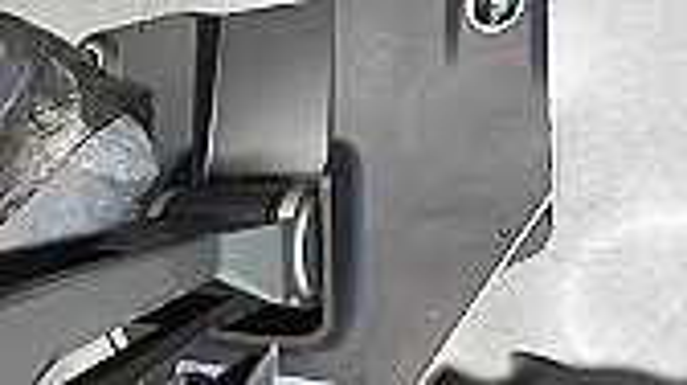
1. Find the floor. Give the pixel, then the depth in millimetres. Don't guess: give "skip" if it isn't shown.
(623, 124), 585 millimeters
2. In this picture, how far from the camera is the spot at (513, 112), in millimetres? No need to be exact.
359
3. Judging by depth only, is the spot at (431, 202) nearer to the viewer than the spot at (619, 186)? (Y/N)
Y
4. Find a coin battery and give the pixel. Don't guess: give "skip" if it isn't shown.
skip
